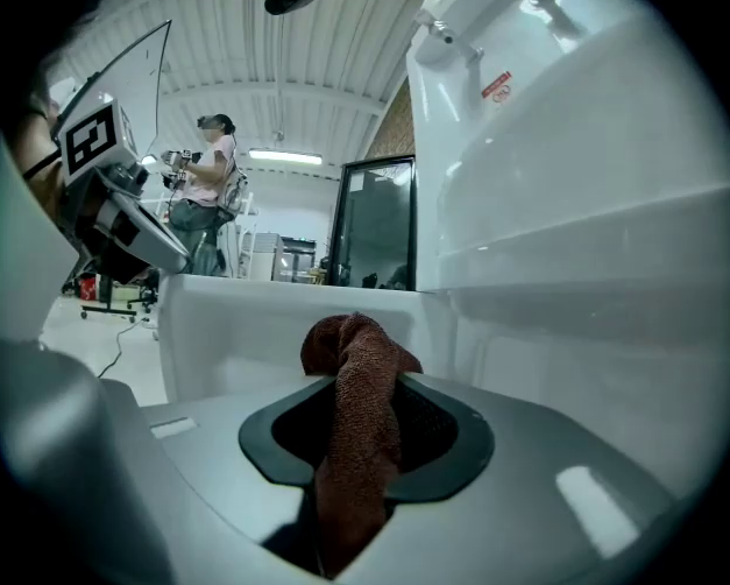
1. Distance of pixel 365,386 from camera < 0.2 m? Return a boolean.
True
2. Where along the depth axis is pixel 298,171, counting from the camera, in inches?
Approx. 126.3 in
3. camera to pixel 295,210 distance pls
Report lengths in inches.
Approx. 136.7 in
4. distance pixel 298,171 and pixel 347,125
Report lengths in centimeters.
Approx. 161.3 cm
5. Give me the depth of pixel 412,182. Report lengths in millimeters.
Approx. 653 mm
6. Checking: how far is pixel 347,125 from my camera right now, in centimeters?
Approx. 209.8 cm
